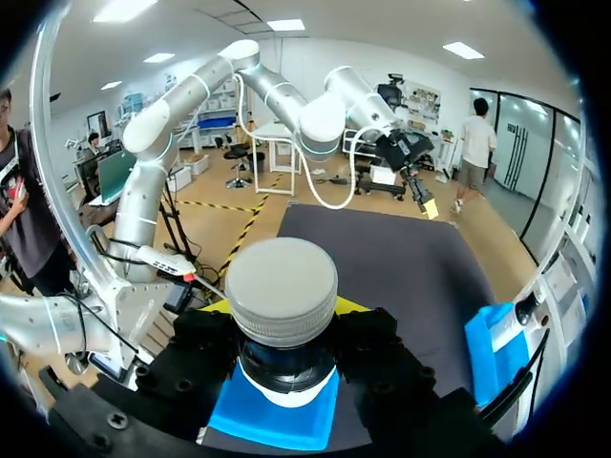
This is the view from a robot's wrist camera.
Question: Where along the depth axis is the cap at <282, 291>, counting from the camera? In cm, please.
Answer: About 7.1 centimeters.

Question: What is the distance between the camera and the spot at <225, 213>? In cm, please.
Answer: I'd estimate 198.3 centimeters.

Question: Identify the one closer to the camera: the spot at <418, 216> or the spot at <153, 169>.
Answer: Looks like the spot at <153, 169>.

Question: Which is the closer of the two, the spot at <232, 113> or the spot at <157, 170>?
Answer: Looks like the spot at <157, 170>.

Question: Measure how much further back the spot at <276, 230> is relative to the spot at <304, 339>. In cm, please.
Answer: I'd say 170.0 centimeters.

